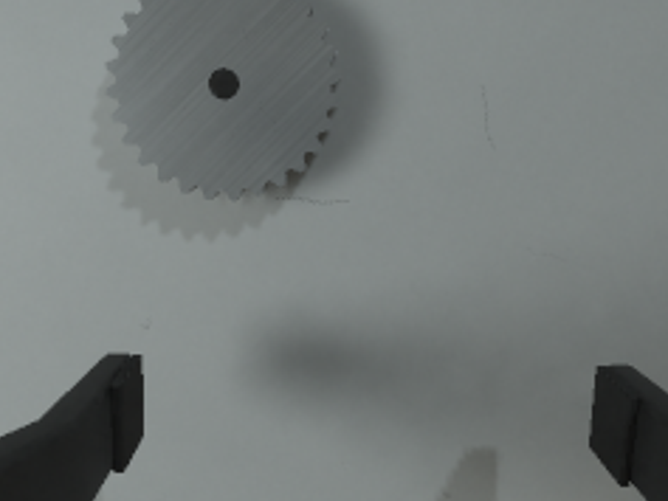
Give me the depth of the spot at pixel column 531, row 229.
Roughly 0.16 metres.

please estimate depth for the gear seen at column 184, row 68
Roughly 0.14 metres.

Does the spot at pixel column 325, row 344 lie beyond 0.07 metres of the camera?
Yes.

